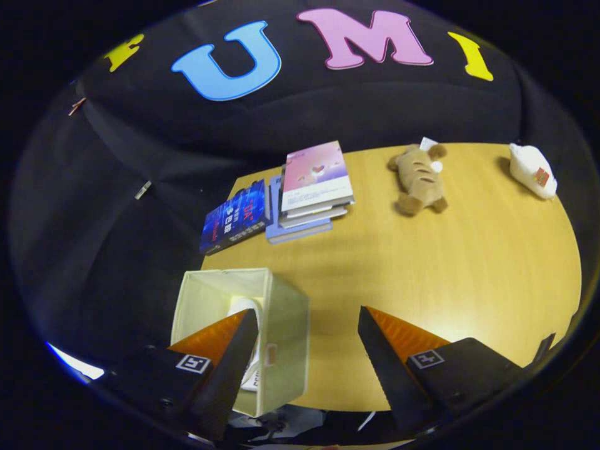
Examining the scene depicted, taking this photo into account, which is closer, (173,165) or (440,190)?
(440,190)

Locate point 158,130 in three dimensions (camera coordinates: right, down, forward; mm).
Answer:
(-597, -460, 613)

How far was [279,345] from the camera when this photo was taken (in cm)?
24.4

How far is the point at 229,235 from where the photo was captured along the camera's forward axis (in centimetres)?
54.3

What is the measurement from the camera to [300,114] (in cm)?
58.4

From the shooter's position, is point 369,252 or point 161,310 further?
point 161,310

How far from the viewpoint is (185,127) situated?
2.045ft

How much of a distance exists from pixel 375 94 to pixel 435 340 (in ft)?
2.226

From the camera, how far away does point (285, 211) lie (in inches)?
17.94

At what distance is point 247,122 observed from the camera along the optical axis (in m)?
0.620

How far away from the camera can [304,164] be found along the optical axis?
0.545m

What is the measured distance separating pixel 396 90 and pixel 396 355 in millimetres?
701

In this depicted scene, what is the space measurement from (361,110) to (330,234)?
0.465 meters

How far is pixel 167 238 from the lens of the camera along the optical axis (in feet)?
2.671

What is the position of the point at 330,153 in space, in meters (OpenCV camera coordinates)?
(0.084, -0.231, 0.539)

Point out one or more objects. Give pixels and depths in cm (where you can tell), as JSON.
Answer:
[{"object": "white plush toy", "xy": [531, 170]}, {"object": "shoe", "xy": [244, 304], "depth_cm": 42.1}, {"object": "brown plush toy", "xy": [419, 178], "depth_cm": 40.1}, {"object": "wooden table", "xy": [465, 262], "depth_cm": 29.8}, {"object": "dark blue book", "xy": [234, 219], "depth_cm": 56.9}, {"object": "storage box", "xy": [284, 324], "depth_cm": 27.7}]

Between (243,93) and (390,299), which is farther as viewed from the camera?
(243,93)

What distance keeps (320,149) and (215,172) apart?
536mm
